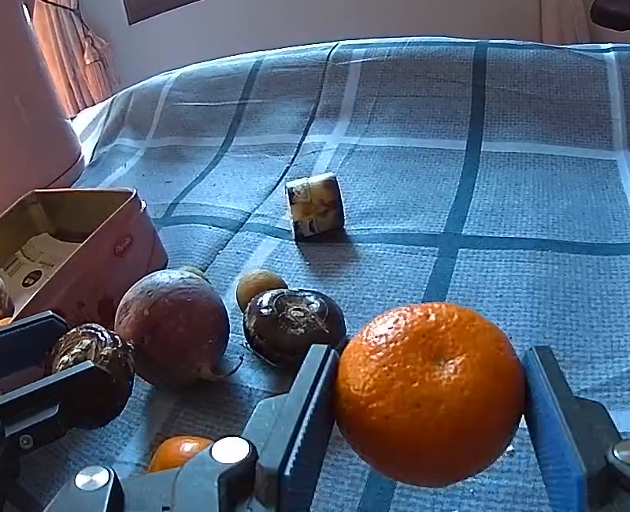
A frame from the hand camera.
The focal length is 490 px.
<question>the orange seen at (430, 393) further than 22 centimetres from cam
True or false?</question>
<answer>false</answer>
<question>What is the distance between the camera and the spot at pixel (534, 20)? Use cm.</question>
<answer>193.6 centimetres</answer>
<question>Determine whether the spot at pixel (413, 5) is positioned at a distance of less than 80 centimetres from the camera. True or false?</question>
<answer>false</answer>
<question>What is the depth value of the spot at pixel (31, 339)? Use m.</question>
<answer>0.165 metres</answer>
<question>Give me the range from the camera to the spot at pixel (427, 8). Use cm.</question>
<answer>157.3 centimetres</answer>
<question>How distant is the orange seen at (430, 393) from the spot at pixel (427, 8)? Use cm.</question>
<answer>178.5 centimetres</answer>
